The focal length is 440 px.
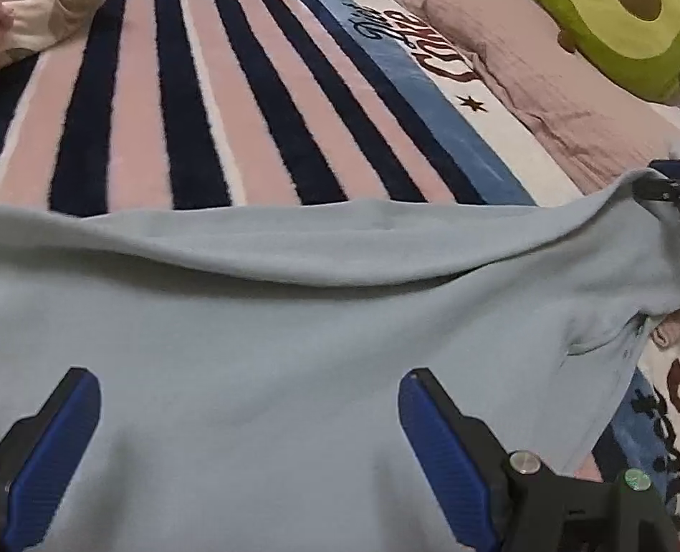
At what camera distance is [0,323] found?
134 millimetres

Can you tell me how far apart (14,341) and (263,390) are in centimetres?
10.2

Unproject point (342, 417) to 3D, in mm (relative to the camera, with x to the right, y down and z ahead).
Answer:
(2, 57, 171)

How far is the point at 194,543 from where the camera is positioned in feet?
0.395

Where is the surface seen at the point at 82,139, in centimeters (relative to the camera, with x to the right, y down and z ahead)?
(-15.3, -8.3, 22.3)

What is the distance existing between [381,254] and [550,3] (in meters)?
0.644

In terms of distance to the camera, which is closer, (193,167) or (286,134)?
(193,167)

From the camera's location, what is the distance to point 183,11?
400 mm

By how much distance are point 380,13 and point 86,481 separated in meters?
0.669

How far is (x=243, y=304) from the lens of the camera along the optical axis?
18.6 cm

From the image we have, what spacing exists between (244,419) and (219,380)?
0.73 inches

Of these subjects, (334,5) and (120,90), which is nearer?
(120,90)

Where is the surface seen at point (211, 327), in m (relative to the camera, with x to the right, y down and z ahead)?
(-0.053, 0.022, 0.175)

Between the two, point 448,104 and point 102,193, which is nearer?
point 102,193

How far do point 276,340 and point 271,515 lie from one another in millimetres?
74

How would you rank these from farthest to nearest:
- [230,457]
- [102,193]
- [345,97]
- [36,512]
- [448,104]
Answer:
[448,104] → [345,97] → [102,193] → [230,457] → [36,512]

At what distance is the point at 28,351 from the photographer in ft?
0.445

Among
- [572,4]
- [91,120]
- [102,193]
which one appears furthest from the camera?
[572,4]

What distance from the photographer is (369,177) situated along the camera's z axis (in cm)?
29.1

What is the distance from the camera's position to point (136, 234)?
18.5 cm

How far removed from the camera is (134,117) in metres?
0.253

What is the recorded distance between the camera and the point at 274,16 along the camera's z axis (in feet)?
1.493

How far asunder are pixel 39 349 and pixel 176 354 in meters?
0.055
